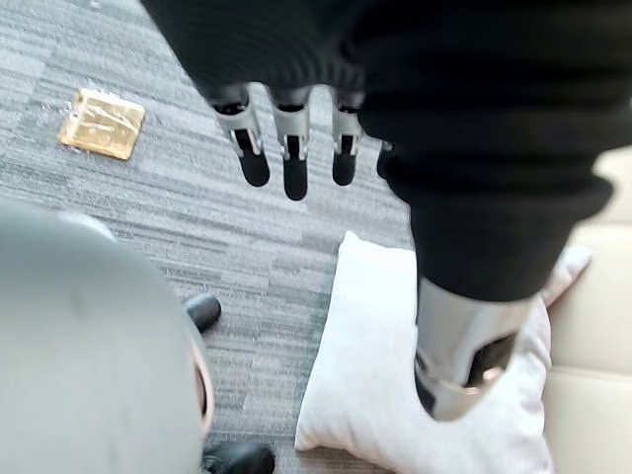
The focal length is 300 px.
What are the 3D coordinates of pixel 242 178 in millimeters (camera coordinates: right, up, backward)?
(-170, 137, -613)

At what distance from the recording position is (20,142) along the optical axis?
0.50 meters

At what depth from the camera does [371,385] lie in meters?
0.44

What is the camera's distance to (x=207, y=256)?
1.826 ft

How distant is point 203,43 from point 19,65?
74.7 cm

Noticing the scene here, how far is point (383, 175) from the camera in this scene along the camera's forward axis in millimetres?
73

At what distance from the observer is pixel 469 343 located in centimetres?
6.9

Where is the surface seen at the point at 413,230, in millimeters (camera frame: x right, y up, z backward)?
(20, 3, -68)

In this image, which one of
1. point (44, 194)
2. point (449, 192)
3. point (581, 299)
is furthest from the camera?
point (44, 194)

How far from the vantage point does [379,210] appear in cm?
70.5

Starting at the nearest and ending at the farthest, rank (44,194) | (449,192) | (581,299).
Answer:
(449,192) → (581,299) → (44,194)

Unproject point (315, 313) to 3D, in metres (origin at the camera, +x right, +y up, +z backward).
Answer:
(-0.018, -0.139, -0.599)

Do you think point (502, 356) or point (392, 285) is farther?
point (392, 285)

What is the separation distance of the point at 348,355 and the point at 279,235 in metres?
0.27

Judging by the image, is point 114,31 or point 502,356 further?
point 114,31

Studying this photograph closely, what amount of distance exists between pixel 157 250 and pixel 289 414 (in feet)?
1.25

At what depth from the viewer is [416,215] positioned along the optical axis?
64 millimetres

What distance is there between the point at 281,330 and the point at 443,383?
521 mm

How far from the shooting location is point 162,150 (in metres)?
0.57

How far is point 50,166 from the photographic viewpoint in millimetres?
506

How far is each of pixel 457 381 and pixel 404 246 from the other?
65.0cm

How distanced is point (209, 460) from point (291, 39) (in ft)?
1.97

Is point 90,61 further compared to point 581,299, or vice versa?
point 90,61
